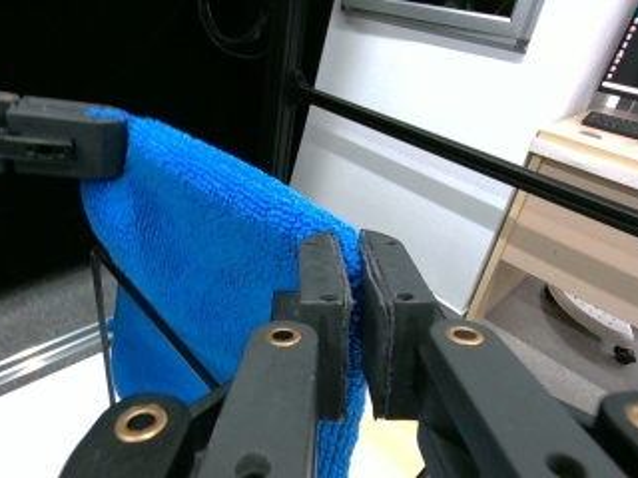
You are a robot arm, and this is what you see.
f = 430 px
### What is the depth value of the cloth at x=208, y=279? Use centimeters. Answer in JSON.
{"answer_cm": 16}

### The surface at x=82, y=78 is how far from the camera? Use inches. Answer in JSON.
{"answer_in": 44}

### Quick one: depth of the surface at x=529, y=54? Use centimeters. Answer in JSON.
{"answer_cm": 112}

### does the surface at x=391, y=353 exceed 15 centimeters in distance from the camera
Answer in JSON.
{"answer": false}

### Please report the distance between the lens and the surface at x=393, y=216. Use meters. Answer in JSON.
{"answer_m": 1.57}

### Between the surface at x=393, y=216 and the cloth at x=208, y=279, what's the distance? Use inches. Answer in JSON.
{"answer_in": 57}

